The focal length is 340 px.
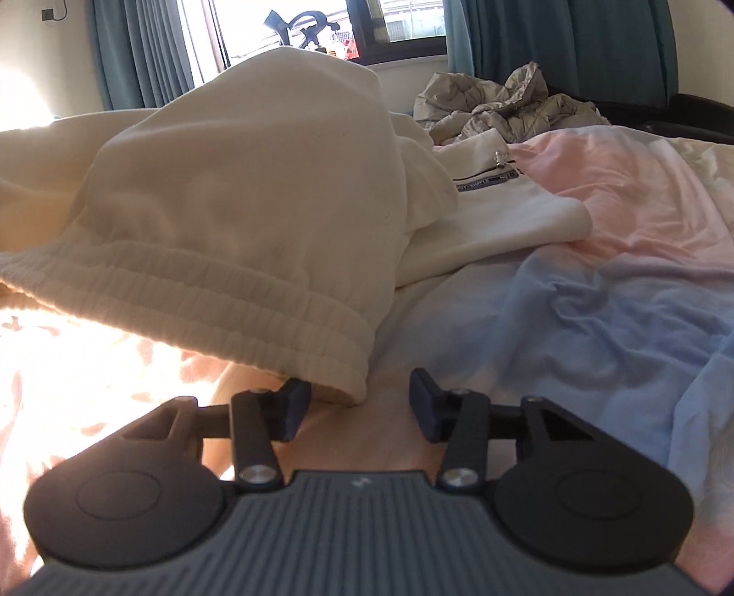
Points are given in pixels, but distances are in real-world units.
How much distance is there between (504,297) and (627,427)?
4.24 inches

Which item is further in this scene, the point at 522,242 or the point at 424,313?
the point at 522,242

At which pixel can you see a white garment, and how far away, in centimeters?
(505, 215), 27.8 centimeters

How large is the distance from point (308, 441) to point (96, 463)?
109mm

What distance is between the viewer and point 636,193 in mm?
278

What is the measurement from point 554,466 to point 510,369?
4.16 inches

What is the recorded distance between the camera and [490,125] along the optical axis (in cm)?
88.1

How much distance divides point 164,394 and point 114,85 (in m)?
2.08

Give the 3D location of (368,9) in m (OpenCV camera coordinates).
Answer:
(0.041, -1.336, 1.184)

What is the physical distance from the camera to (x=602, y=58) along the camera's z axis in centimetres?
94.6

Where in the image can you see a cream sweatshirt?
(256, 192)

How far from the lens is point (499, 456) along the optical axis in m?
0.11

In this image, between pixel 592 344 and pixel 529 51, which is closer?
pixel 592 344

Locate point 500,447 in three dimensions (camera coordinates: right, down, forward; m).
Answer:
(0.055, 0.059, 0.116)

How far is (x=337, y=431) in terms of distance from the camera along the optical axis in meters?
0.15

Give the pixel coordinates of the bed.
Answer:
(595, 297)

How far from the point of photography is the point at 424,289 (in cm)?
22.7

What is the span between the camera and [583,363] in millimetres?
149

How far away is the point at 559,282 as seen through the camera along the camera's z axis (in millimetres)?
195

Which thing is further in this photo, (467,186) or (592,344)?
(467,186)
